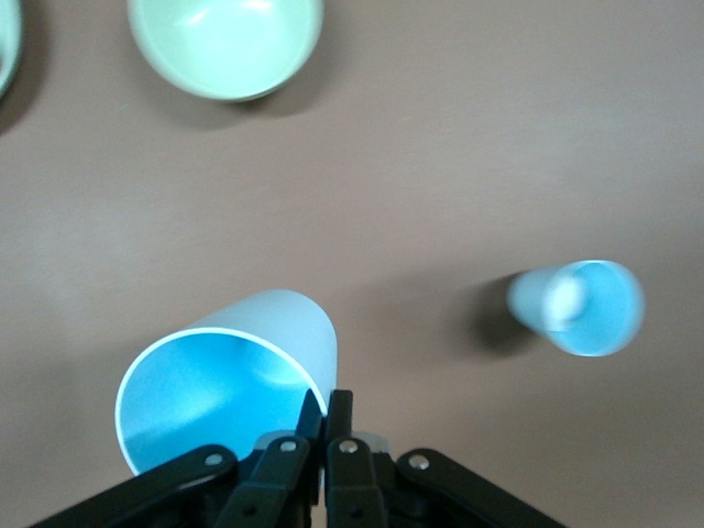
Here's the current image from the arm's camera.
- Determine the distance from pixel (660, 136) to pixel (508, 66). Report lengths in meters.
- 0.170 m or so.
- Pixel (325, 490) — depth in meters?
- The camera is 0.108 m from pixel (325, 490).
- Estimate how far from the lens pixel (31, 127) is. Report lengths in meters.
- 0.355 m from the camera.
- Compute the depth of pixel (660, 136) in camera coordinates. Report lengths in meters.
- 0.417 m.
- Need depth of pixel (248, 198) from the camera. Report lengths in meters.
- That's 0.378 m.
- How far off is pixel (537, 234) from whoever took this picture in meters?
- Depth: 0.409 m.
